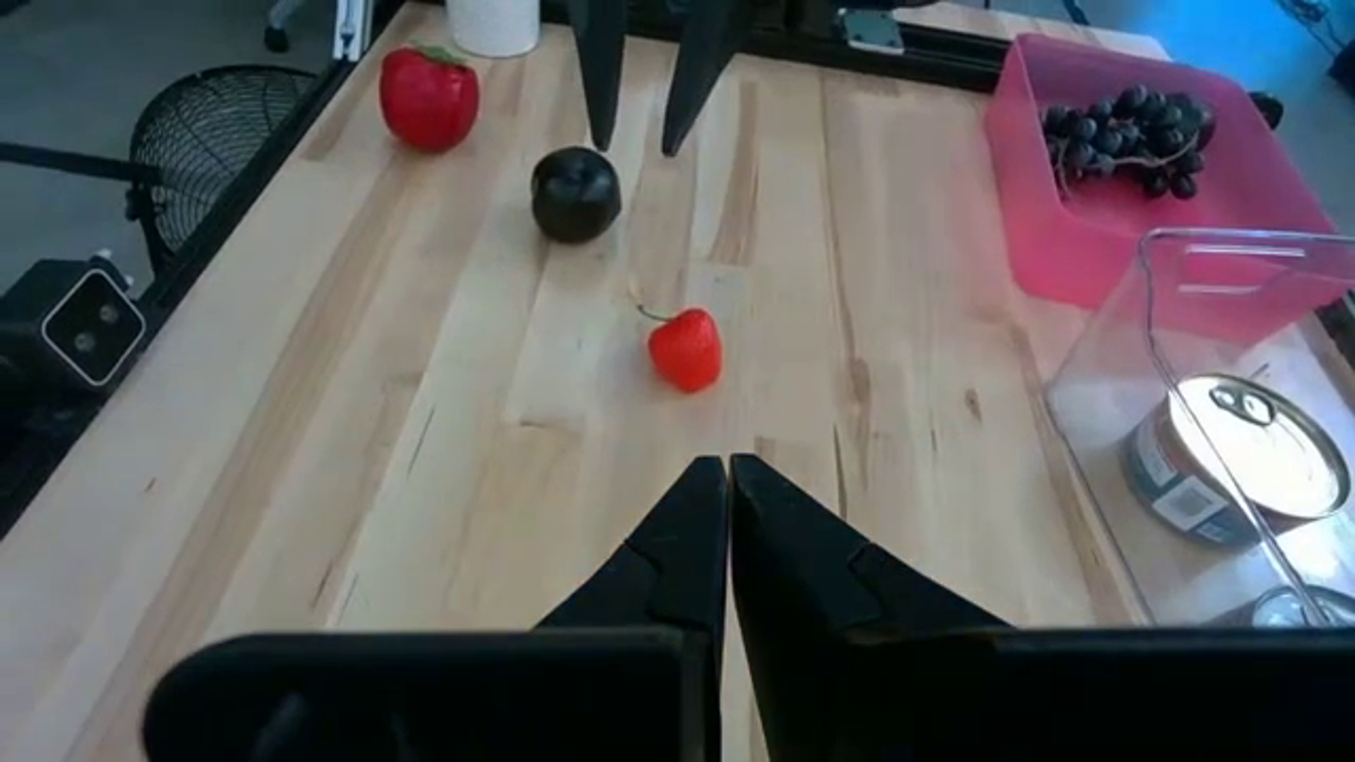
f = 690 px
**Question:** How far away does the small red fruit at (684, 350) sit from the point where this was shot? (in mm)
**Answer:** That's 360 mm.

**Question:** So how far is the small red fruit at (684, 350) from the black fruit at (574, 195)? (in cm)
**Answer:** Roughly 12.3 cm.

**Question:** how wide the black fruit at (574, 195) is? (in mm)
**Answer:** Just about 53 mm.

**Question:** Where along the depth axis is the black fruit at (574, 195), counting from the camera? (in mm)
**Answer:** Its depth is about 408 mm.

